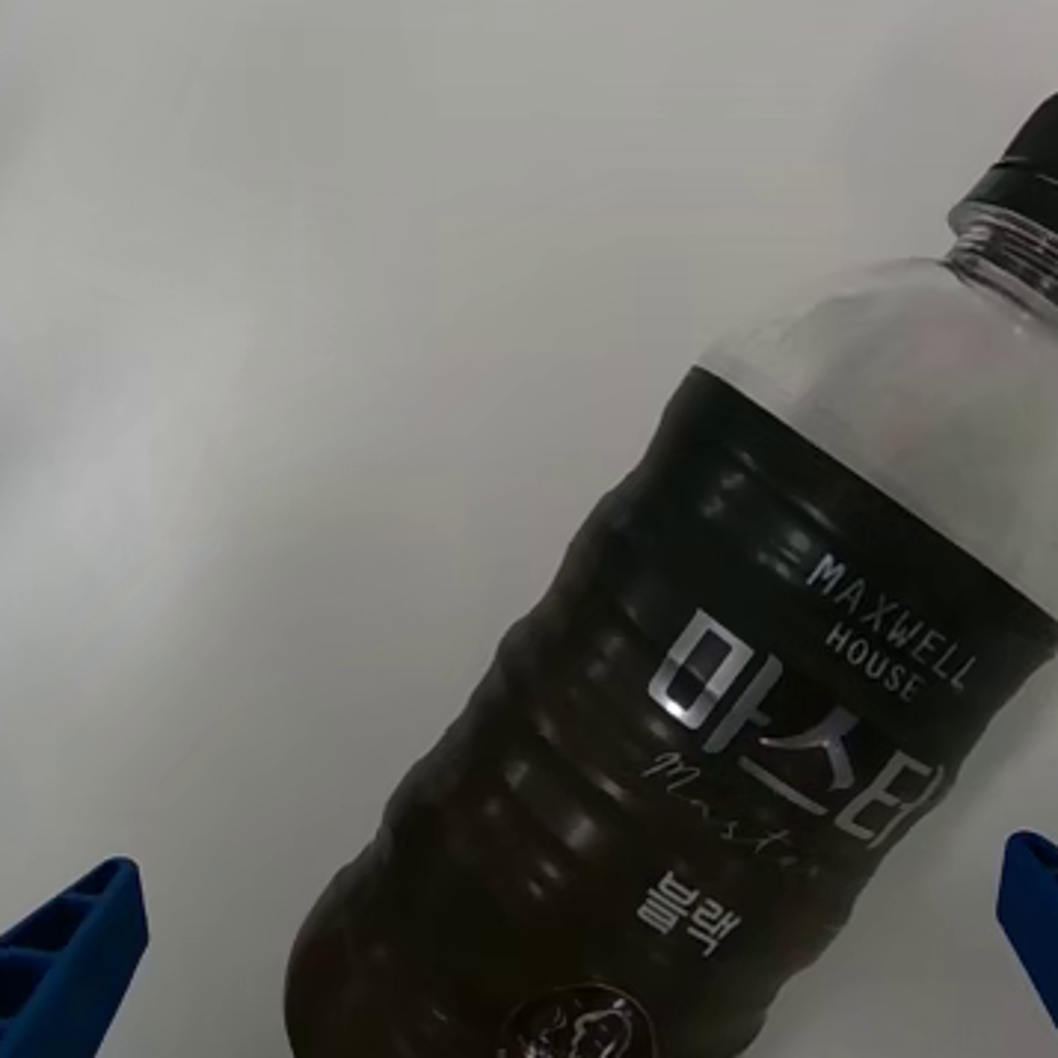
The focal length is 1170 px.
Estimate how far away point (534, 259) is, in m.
0.256
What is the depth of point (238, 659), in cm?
27.8
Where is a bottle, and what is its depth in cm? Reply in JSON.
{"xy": [813, 591], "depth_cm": 15.0}
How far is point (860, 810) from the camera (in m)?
0.157
